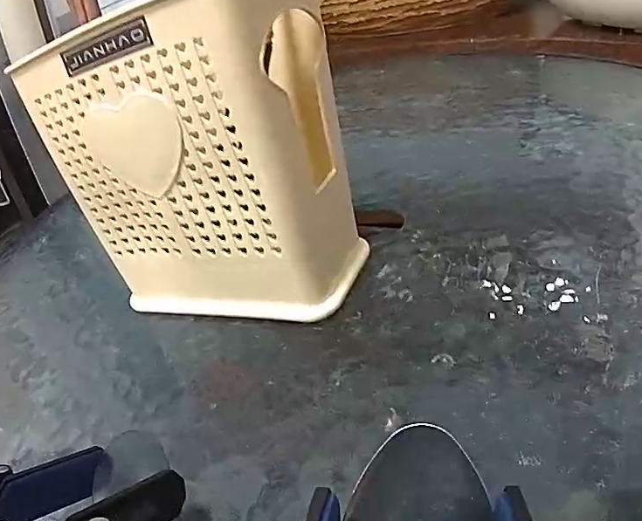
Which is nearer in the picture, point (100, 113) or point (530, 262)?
point (100, 113)

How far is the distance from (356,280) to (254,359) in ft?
0.212

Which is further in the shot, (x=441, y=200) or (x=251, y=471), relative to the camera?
(x=441, y=200)

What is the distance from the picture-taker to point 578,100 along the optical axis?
409 mm

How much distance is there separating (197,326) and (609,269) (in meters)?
0.204

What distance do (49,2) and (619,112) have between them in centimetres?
80.2

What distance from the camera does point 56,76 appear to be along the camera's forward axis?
21.0 cm

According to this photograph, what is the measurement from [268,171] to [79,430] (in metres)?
0.150

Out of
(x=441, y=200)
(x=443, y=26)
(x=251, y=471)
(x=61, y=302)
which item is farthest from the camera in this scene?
(x=443, y=26)

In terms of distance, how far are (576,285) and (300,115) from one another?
140mm

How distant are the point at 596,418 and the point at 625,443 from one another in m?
0.015

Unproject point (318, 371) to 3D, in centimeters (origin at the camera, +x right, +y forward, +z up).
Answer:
(-0.1, 22.0, -4.6)

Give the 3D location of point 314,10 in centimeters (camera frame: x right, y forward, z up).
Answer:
(-0.6, 20.4, 10.3)

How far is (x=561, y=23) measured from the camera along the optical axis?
0.660 m

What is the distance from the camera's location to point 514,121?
1.281 feet

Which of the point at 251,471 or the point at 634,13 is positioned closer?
the point at 251,471

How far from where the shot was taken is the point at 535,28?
0.650 meters

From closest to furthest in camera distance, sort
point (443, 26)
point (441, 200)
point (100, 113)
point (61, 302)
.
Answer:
point (100, 113) < point (441, 200) < point (61, 302) < point (443, 26)

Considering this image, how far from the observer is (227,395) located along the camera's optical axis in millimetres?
223

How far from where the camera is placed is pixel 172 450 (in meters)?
0.206

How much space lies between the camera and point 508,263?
247mm

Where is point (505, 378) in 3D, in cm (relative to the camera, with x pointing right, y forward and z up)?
(6.9, 19.0, -4.3)

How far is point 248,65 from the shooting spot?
0.590 feet
